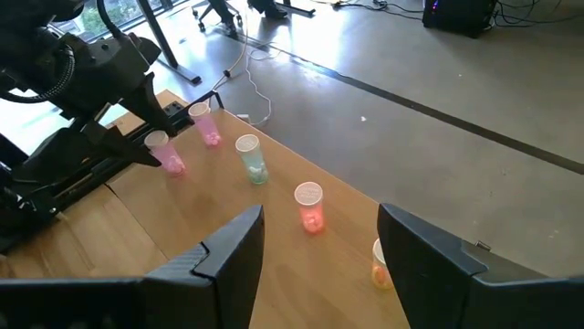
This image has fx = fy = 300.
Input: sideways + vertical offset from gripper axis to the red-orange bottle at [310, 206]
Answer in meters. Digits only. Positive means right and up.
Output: [0.001, -0.075]
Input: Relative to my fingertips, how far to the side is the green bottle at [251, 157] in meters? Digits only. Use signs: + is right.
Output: -0.064
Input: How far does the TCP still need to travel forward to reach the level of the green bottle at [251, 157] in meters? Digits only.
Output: 0.220
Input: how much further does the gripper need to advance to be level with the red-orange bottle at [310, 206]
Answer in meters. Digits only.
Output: 0.146
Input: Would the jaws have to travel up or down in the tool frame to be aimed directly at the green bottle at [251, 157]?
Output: down
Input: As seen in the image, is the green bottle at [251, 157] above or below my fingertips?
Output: above
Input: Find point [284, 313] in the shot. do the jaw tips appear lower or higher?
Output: higher
